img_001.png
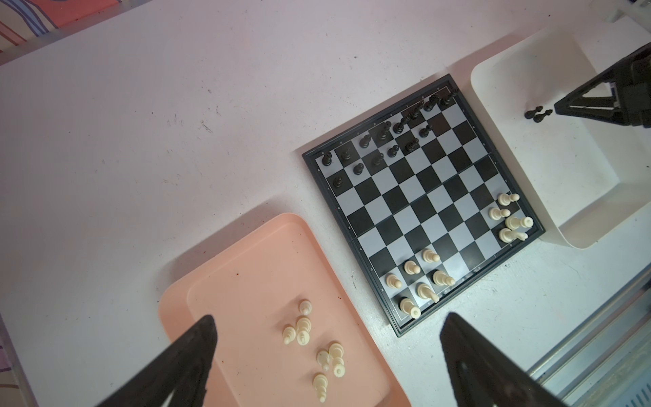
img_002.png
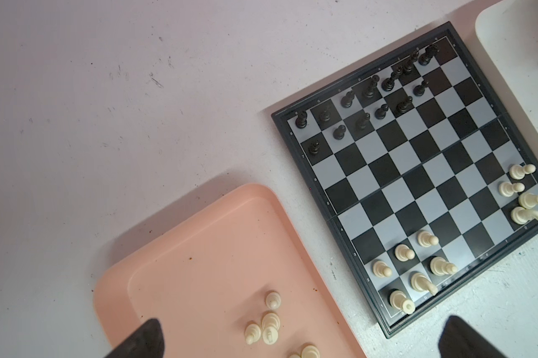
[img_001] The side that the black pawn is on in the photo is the right.
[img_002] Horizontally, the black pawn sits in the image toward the right.
